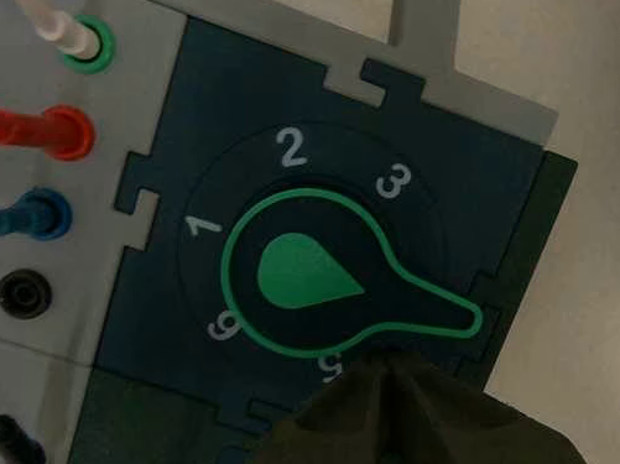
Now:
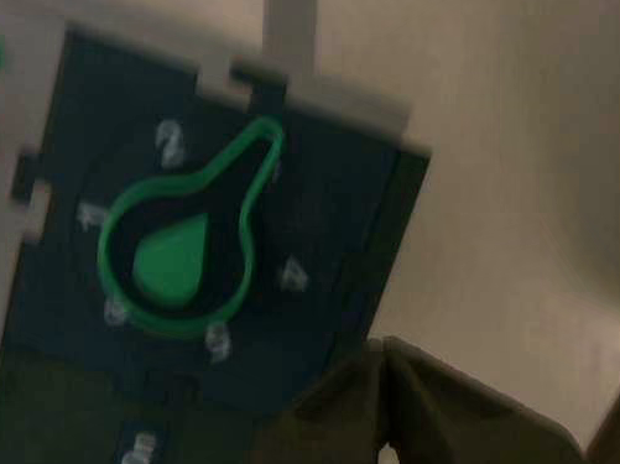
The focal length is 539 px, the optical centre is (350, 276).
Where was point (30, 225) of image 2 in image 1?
[132, 237]
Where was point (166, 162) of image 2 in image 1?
[287, 170]
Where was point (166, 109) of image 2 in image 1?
[288, 111]
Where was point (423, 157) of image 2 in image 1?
[567, 169]
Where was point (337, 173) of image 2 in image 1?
[472, 185]
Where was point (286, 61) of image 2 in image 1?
[423, 60]
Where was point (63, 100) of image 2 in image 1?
[177, 100]
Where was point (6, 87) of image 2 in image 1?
[116, 84]
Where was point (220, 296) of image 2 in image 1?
[350, 320]
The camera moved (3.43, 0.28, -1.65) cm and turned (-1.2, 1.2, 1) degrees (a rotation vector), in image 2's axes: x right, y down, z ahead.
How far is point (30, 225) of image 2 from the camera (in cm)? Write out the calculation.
In image 1: (132, 237)
Lens distortion: small
Corrected for the turn = (132, 237) rotated by (1.2, -1.2, -1) degrees = (118, 229)
Parallax in x = 118 - 30 = 88 px
Pixels from centre = 118 - 350 = -232 px
Depth = (focal length × move right - pixels from centre × move ahead) / parallax = (539 × 3.43 - (-232) × (-1.65)) / 88 = (1848.77 - 382.8) / 88 = 1465.97 / 88 = 16.7 cm
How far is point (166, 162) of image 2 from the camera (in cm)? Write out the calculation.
In image 1: (287, 170)
Lens distortion: small
Corrected for the turn = (287, 170) rotated by (1.2, -1.2, -1) degrees = (273, 159)
Parallax in x = 273 - 166 = 107 px
Pixels from centre = 273 - 350 = -77 px
Depth = (focal length × move right - pixels from centre × move ahead) / parallax = (539 × 3.43 - (-77) × (-1.65)) / 107 = (1848.77 - 127.05) / 107 = 1721.72 / 107 = 16.1 cm
